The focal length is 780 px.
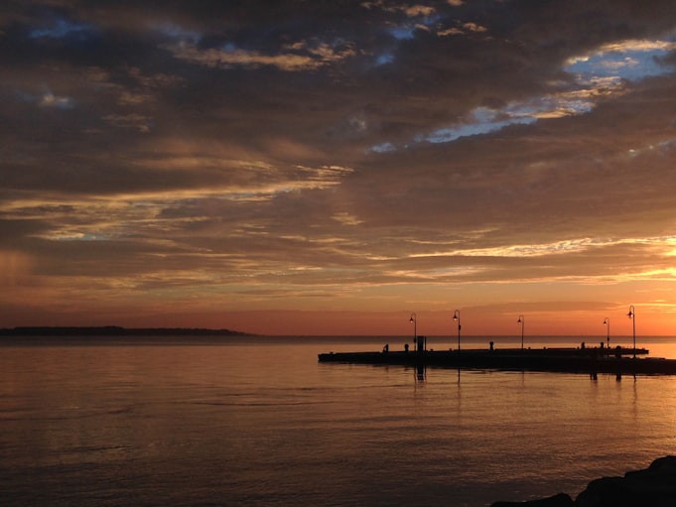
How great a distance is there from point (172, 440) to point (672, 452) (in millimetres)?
19300

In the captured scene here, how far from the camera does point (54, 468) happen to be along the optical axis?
84.3ft

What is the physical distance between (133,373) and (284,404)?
4009cm

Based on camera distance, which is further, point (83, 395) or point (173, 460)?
point (83, 395)

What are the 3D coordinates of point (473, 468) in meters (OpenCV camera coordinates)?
(4.35, 6.89, 24.62)

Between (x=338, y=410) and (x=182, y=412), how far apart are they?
8.25 meters

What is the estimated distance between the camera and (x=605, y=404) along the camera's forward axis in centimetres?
4543

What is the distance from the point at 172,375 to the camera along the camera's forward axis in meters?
76.6

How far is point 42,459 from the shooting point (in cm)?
2734

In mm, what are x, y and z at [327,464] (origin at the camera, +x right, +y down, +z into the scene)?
(-348, 6934, 25521)

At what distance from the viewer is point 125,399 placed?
1969 inches

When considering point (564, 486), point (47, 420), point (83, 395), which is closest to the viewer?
point (564, 486)

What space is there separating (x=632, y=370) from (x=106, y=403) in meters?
51.4

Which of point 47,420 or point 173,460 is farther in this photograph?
point 47,420

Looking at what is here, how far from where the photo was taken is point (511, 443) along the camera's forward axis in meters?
29.5

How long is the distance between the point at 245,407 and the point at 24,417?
11.3 m

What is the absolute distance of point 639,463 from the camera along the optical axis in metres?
25.3

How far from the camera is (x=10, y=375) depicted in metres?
77.3

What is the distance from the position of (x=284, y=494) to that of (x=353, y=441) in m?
9.07

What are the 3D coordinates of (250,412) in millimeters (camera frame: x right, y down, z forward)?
(-4561, 8339, 41104)

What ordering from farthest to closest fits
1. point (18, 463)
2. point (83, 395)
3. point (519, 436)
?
point (83, 395) → point (519, 436) → point (18, 463)

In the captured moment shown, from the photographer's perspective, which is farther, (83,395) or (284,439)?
(83,395)

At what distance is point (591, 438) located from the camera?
1235 inches
